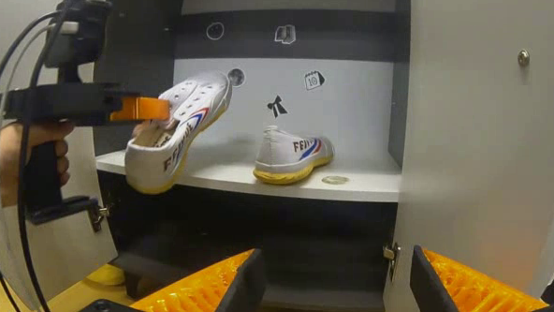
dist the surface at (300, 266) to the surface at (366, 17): 55 cm.
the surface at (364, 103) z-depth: 58 cm.
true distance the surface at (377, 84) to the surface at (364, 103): 5 cm.
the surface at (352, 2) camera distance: 53 cm.
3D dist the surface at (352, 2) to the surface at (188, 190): 61 cm.
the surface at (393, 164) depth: 47 cm.
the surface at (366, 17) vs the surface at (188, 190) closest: The surface at (366, 17).
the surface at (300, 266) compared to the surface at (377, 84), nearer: The surface at (300, 266).
